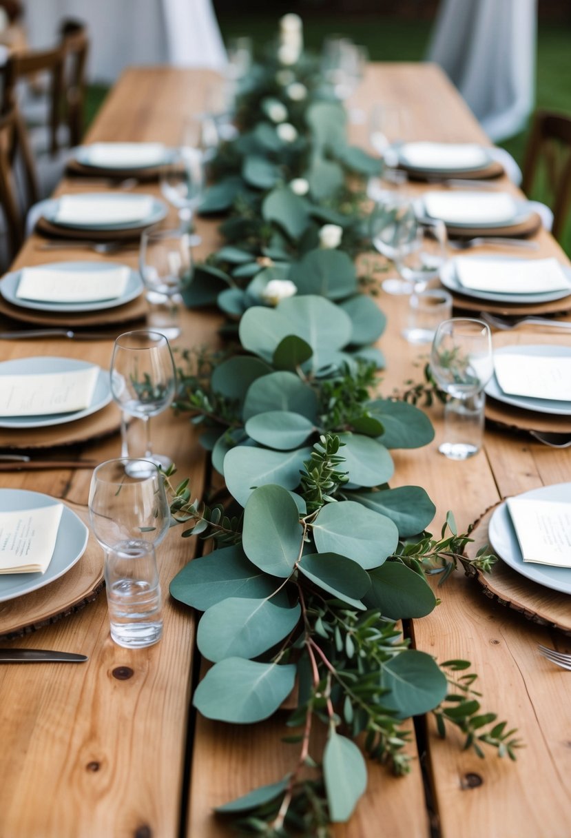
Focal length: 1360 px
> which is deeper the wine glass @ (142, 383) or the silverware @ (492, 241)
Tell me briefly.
Probably the silverware.
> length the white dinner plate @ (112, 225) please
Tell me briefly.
I'd put the white dinner plate @ (112, 225) at 0.24 meters.
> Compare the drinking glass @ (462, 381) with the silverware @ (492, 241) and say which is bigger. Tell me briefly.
It'd be the drinking glass.
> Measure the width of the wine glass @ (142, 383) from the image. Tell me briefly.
I'd say 0.08 meters.
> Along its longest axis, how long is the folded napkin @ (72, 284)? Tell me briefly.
I'd guess 0.18 meters.
